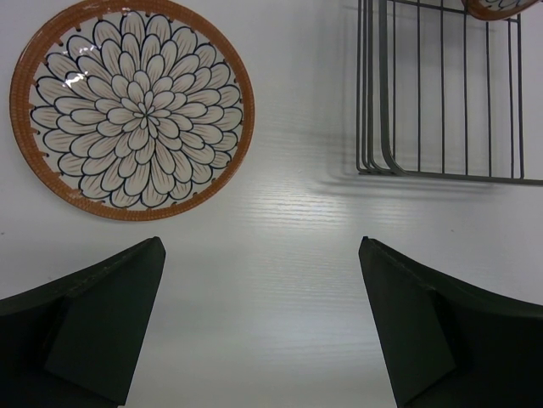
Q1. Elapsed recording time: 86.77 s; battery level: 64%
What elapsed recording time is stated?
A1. 86.77 s

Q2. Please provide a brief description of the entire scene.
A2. A round plate with a brown rim and a petal pattern rests on a white surface at the upper left. A dark wire rack stands at the upper right, with part of a brown object visible at the top edge. Two dark gripper fingers extend into view from the lower corners, with nothing held between them.

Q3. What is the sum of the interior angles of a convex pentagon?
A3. 540 degrees

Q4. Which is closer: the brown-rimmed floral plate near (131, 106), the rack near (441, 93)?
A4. the brown-rimmed floral plate

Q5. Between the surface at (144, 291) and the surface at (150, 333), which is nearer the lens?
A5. the surface at (144, 291)

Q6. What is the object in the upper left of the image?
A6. A round patterned plate

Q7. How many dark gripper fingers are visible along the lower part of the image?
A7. Two dark gripper fingers are visible.

